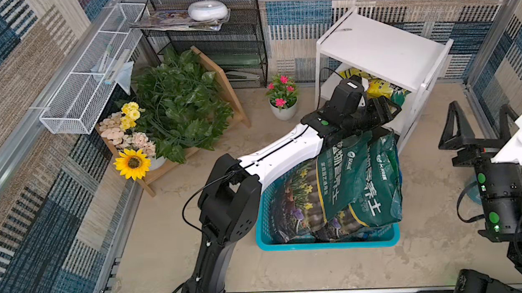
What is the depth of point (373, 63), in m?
0.801
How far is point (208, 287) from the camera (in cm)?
61.6
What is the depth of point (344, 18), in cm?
88.7
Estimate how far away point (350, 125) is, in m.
0.740
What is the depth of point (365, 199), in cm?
70.8
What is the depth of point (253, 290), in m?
0.786
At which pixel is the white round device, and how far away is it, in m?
(201, 9), 0.885 m
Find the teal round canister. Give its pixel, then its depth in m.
(471, 187), 0.528 m
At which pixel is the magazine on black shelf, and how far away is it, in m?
(176, 20), 0.906 m
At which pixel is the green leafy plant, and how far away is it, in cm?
(180, 104), 86.2 cm
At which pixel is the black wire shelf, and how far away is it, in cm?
(222, 28), 85.1 cm
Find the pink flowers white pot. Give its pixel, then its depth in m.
(283, 95), 1.008 m
